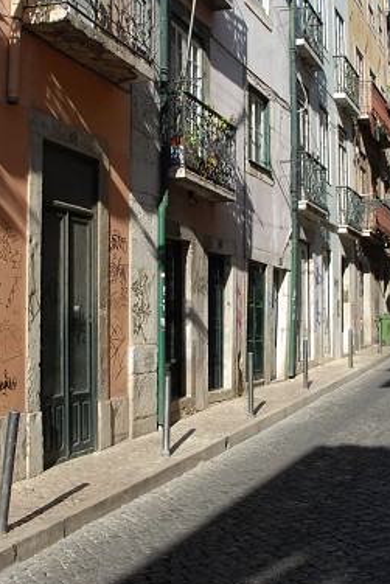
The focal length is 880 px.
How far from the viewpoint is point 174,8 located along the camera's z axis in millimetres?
12546

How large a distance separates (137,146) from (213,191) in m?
1.97

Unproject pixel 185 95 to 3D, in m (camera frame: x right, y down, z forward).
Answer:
(-0.13, -2.71, 12.01)

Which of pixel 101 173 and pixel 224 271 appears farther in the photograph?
pixel 224 271

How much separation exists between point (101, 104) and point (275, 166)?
26.8 feet

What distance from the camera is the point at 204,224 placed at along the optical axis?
44.8ft

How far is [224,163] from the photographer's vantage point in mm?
13419

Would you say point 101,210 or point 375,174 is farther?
point 375,174

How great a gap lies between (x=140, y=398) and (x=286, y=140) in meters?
9.41

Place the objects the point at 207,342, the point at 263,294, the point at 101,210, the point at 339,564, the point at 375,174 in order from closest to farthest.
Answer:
the point at 339,564
the point at 101,210
the point at 207,342
the point at 263,294
the point at 375,174

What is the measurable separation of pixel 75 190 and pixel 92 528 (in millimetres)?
4046

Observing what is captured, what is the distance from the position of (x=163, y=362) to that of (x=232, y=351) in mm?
3513

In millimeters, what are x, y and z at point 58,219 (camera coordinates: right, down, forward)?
(-1455, -775, 9436)

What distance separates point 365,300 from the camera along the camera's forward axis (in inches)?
1157

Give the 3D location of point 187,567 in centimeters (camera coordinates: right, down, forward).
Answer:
(-5, 184, 590)

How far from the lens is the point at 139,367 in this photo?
10891 millimetres

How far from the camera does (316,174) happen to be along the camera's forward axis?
20.8m

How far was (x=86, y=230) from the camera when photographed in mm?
10044

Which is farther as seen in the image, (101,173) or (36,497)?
(101,173)

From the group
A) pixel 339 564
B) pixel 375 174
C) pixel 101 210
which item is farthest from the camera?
pixel 375 174

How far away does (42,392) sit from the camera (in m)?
8.99

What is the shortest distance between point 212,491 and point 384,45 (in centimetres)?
2983

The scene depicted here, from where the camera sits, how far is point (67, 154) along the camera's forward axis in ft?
31.4
